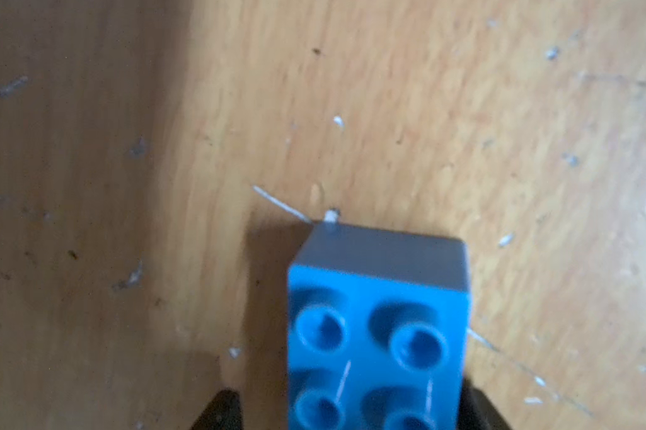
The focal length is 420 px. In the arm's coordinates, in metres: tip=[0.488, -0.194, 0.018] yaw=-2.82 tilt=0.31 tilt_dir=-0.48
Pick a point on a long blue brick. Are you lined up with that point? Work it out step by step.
Long blue brick: pixel (375, 376)
Going straight down, the gripper lands at: (340, 408)
Error right in the image ≈ 0.010 m
Error up in the image ≈ 0.020 m
Image right, in the arm's axes = (cos(yaw), sin(yaw)) = (cos(-2.82), sin(-2.82)) = (-0.949, -0.316)
Image up, in the arm's axes = (-sin(yaw), cos(yaw)) = (0.316, -0.949)
Move = error right * image right + error up * image up = 0.010 * (-0.949, -0.316) + 0.020 * (0.316, -0.949) = (-0.003, -0.022) m
Goal = tip + move = (0.488, -0.194) + (-0.003, -0.022) = (0.485, -0.216) m
Length of the move = sqrt((-0.003)^2 + (-0.022)^2) = 0.022 m
Lined up (within 0.02 m)? 0.022 >= 0.02, so no
